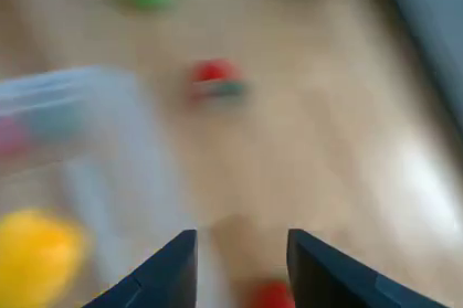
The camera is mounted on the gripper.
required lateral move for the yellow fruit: Left
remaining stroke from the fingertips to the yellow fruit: 2 in
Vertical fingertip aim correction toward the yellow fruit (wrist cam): Down
